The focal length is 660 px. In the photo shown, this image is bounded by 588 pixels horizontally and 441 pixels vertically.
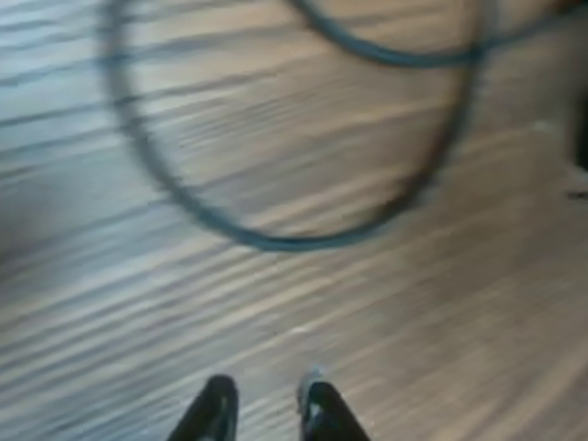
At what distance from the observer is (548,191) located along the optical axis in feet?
0.697

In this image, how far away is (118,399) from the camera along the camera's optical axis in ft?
0.494

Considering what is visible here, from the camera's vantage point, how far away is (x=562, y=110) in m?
0.215

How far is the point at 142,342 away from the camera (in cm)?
15.3

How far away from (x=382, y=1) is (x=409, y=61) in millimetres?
18

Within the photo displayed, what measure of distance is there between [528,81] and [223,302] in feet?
0.396

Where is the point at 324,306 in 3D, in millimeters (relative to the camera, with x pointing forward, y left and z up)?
(175, -8, -22)

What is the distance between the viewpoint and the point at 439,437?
194 mm

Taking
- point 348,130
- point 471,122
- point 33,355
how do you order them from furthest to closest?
point 471,122 > point 348,130 > point 33,355

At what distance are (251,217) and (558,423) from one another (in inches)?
5.01

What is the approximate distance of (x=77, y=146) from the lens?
0.145 metres

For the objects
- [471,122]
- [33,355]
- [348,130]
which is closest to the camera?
[33,355]

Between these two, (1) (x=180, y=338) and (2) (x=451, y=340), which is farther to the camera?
(2) (x=451, y=340)

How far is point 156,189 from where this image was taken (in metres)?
0.153

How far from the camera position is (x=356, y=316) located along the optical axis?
0.590ft

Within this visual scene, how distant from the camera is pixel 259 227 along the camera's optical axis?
16.6 cm

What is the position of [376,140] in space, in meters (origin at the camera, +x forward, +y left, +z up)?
(0.181, -0.023, 0.022)

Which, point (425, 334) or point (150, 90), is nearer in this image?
point (150, 90)

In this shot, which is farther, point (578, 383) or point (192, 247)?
point (578, 383)

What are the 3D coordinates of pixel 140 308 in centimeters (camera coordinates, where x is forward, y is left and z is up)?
(15.2, 3.6, -2.0)

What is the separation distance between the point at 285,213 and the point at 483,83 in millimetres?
78

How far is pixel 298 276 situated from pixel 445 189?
0.054 meters
